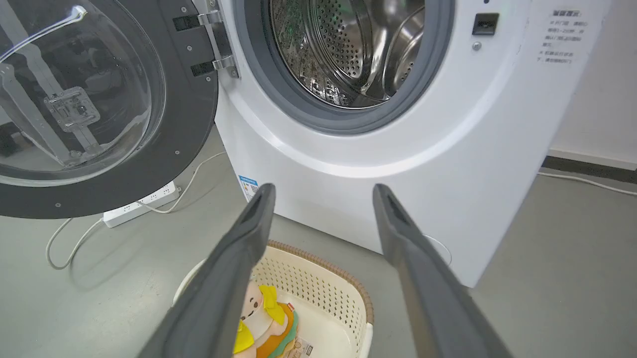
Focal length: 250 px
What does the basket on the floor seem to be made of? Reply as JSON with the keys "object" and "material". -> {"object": "basket", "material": "plastic"}
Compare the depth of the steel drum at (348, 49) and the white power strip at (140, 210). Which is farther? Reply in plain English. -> Between the steel drum at (348, 49) and the white power strip at (140, 210), the one lying at greater depth is the white power strip.
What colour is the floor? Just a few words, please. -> Grey, slightly greenish
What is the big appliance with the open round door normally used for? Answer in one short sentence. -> It is normally used for washing clothes.
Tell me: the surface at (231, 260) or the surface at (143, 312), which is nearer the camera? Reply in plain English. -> From the camera's viewpoint, the closer of the surface at (231, 260) and the surface at (143, 312) is the surface at (231, 260).
